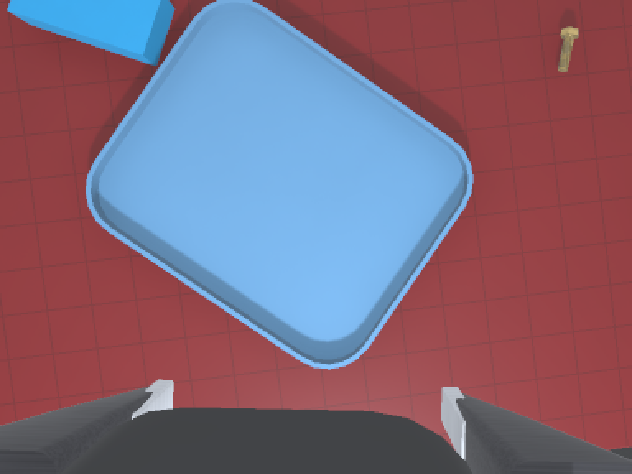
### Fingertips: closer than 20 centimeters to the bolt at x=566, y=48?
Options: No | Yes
No

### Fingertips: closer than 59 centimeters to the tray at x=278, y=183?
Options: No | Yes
Yes

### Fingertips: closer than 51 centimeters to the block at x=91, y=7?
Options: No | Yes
Yes

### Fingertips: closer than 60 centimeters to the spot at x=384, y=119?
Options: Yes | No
Yes

